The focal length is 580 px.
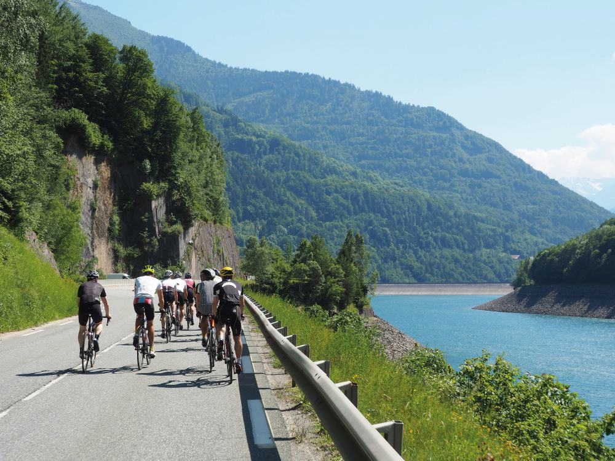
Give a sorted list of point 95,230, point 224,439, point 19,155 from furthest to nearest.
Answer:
point 95,230, point 19,155, point 224,439

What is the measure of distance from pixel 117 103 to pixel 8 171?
41597mm

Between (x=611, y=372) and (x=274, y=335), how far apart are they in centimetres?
4560

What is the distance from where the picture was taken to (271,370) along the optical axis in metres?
11.2

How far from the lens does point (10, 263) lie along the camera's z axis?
24141mm

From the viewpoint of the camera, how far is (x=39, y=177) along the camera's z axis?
4059 cm

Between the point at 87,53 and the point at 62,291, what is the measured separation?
43.1 meters

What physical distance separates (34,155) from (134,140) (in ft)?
108

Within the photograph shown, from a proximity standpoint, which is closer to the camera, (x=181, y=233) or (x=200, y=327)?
(x=200, y=327)

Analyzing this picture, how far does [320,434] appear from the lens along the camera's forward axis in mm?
6398

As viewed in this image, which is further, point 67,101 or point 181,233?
point 181,233

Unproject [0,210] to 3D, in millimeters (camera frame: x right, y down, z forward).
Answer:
(-15526, -1010, 29422)

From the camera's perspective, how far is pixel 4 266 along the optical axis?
22.8 m

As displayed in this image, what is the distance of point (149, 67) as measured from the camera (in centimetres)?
6894

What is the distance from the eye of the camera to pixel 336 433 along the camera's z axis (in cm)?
494

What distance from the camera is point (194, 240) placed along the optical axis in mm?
79125

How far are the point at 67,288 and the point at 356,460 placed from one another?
90.5 feet

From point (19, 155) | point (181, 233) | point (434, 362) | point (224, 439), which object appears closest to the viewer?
point (224, 439)

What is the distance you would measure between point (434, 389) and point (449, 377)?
6940mm

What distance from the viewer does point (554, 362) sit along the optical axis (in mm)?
52625

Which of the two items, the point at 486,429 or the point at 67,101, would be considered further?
the point at 67,101

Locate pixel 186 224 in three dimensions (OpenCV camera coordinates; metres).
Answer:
(-15.79, -0.84, 75.69)

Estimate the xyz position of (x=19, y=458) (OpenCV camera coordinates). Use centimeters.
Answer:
(-267, 212, 541)
